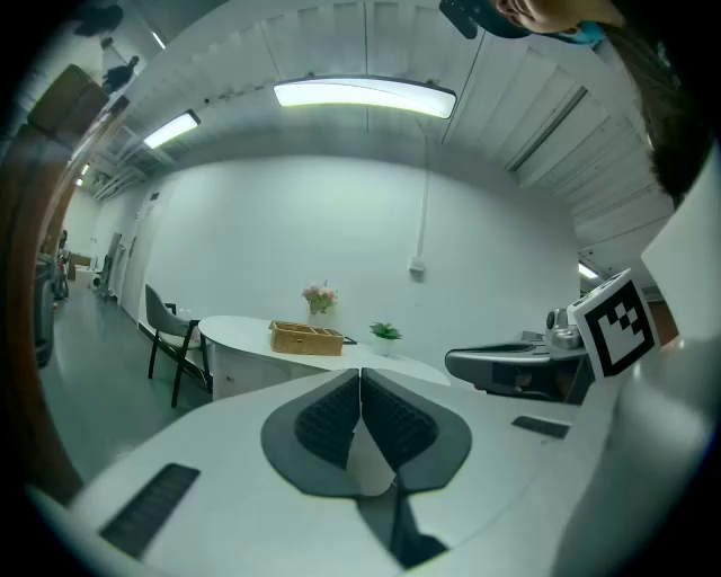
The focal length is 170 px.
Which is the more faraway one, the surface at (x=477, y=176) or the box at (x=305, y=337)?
surface at (x=477, y=176)
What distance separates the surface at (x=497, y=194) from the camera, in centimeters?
121
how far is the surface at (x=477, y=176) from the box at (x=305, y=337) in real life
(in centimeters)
189
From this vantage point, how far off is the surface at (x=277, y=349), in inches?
25
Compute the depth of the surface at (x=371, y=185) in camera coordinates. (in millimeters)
1250
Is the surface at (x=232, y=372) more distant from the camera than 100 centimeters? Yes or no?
No
